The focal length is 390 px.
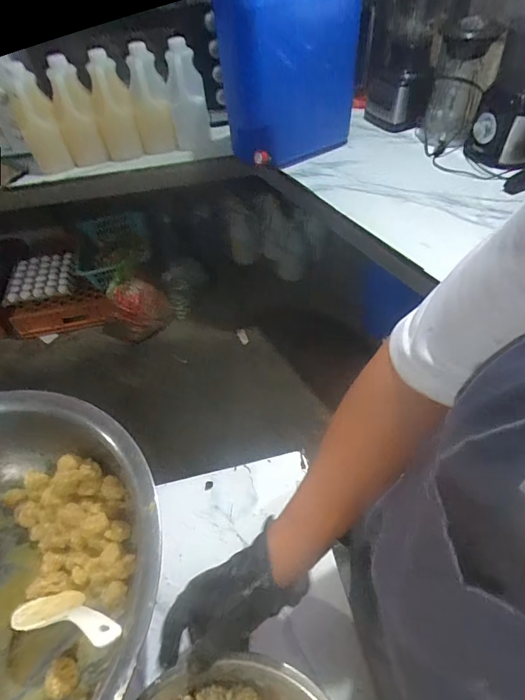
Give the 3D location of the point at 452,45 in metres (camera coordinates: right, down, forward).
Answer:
(0.504, -0.806, 1.038)

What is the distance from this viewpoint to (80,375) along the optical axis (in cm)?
145.7

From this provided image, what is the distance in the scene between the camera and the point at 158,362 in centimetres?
154.3

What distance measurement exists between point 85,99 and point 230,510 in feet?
3.677

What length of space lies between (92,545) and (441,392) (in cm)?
42.4

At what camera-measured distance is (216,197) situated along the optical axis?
1.410 meters

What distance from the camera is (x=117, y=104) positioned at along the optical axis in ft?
3.474

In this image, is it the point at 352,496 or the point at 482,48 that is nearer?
the point at 352,496

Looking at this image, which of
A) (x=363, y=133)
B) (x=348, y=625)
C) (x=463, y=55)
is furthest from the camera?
(x=363, y=133)

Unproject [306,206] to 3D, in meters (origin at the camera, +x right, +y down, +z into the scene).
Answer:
(0.111, -0.363, 0.992)

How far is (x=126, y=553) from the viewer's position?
45.3cm

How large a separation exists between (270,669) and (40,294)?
1.636 m

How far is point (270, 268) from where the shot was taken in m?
1.858

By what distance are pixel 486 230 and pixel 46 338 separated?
1.626 metres

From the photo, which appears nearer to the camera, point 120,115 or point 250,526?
point 250,526

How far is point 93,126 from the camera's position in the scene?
3.617 ft

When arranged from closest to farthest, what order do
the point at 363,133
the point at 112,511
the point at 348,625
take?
the point at 348,625 → the point at 112,511 → the point at 363,133

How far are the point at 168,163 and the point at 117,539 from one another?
101.6 centimetres

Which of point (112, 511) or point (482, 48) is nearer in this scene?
point (112, 511)

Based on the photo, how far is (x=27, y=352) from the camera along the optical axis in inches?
65.96

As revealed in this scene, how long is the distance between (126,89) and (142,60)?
84mm

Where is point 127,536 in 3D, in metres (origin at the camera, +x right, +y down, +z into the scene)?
(-0.159, 0.219, 0.461)

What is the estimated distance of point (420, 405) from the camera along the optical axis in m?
0.297
